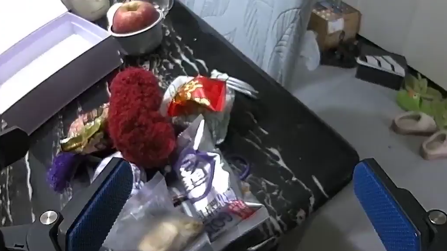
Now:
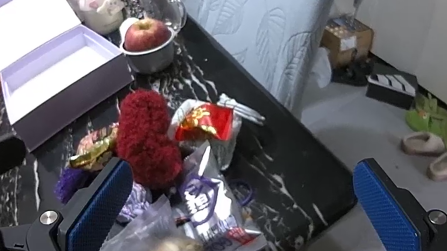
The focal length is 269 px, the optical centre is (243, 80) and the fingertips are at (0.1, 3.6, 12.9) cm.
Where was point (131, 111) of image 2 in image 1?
[122, 88]
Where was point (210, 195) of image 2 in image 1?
[206, 169]
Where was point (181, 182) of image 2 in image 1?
[175, 159]
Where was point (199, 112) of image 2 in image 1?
[191, 85]
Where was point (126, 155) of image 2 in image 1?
[118, 133]
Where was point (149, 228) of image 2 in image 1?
[145, 207]
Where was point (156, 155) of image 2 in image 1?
[149, 132]
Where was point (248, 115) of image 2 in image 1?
[241, 88]
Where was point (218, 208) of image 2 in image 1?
[215, 182]
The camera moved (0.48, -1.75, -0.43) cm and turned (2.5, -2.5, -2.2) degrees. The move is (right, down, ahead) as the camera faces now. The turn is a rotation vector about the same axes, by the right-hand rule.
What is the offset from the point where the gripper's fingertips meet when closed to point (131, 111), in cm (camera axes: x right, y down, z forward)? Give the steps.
Match in image 1: (122, 88)
Lens distortion: too large to triangulate
Estimated depth: about 26.3 cm
Right of the camera: about -11.6 cm
Down from the camera: about 3.2 cm
From the fingertips = (right, down, depth) - fingertips = (-11.6, 3.2, 26.3) - (0.1, 3.6, 12.9) = (-11.7, -0.4, 13.4) cm
If I closed now, would that point be between the fingertips? no
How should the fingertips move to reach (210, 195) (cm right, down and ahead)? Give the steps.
Match in image 1: (206, 169)
Lens distortion: too large to triangulate
Estimated depth: about 23.0 cm
Right of the camera: about -3.0 cm
Down from the camera: about 10.6 cm
From the fingertips = (right, down, depth) - fingertips = (-3.0, 10.6, 23.0) - (0.1, 3.6, 12.9) = (-3.1, 7.0, 10.1) cm
If I closed now, would that point be between the fingertips? no
